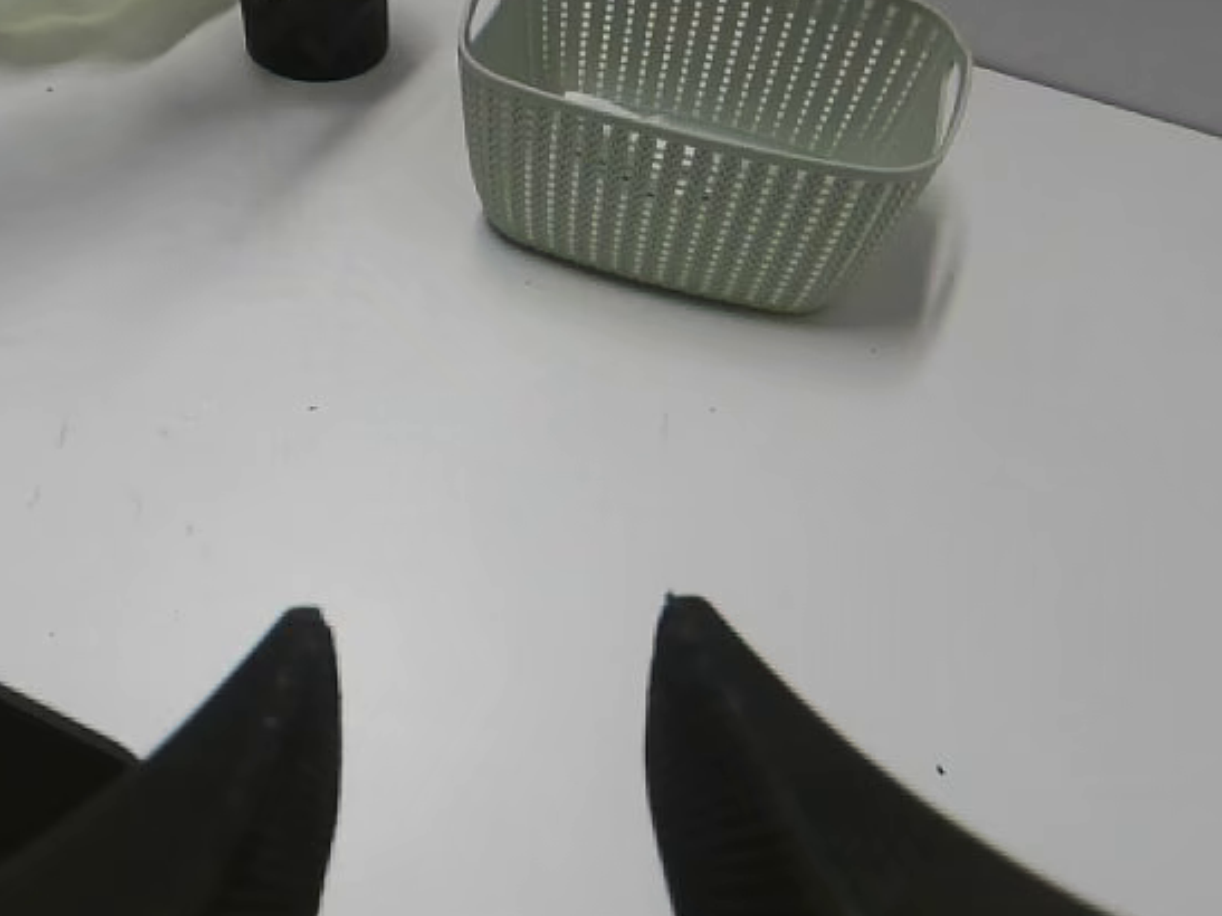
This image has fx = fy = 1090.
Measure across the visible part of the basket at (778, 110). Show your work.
Real size ≈ 19.0 cm
Edge pixels: (462, 68), (933, 172)
Size in pixels = sqrt((933 - 462)^2 + (172 - 68)^2) = 482 px
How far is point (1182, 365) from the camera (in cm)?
49.0
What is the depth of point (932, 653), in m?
0.39
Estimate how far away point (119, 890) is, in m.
0.07
